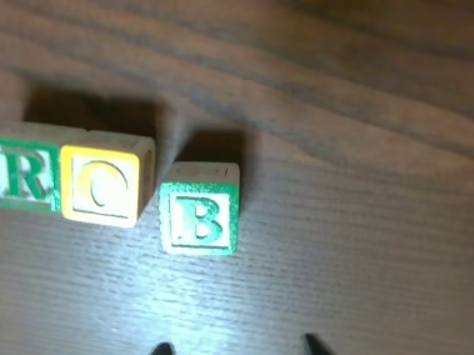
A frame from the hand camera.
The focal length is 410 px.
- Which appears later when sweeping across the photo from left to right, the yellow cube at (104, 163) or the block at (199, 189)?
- The block
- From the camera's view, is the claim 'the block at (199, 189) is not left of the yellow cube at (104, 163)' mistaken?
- No
